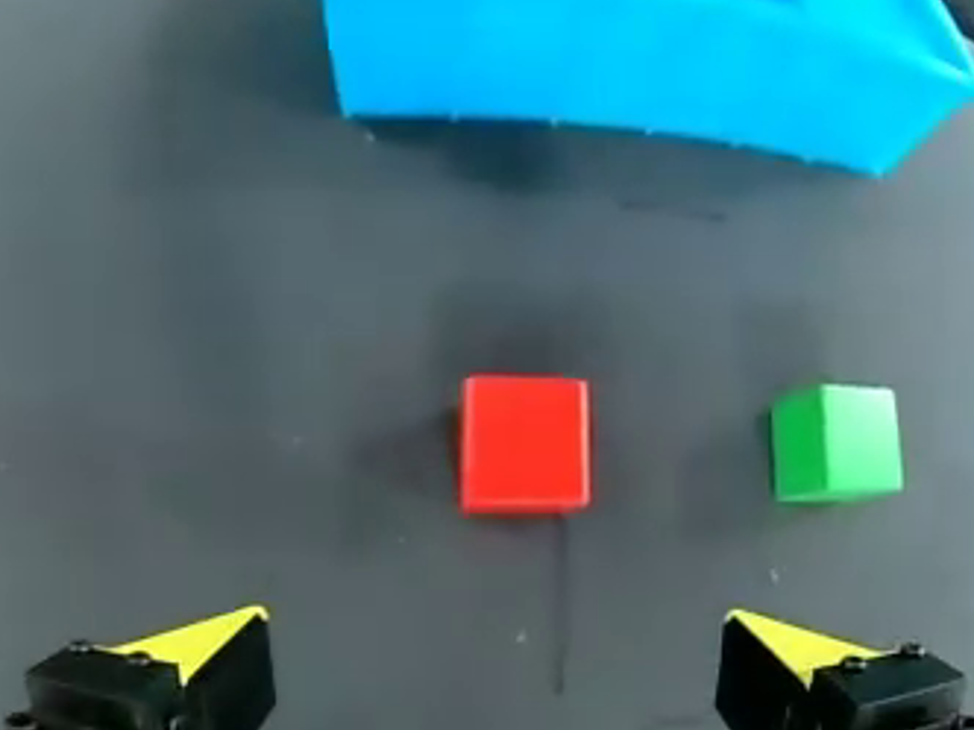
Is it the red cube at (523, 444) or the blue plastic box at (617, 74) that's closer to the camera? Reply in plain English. The red cube is the nearer one.
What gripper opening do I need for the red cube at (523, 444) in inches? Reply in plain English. About 1.2 inches.
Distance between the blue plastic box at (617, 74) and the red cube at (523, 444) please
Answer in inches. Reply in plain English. Around 4.8 inches, point to point.
